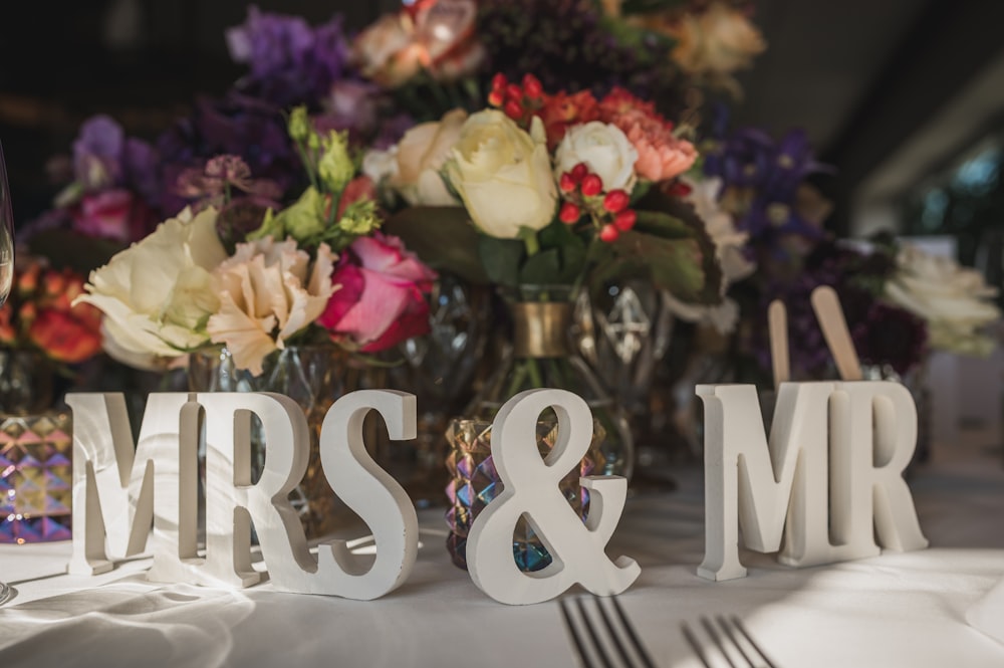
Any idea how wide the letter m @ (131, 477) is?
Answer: Approximately 2.9 inches
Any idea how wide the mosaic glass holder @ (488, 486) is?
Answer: Approximately 3.5 inches
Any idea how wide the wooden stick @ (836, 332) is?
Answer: Approximately 0.6 inches
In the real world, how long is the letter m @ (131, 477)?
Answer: Approximately 4.2 inches
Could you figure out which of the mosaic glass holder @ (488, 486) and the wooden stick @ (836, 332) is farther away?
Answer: The wooden stick
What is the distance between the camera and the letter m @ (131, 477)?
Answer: Approximately 29.4 inches
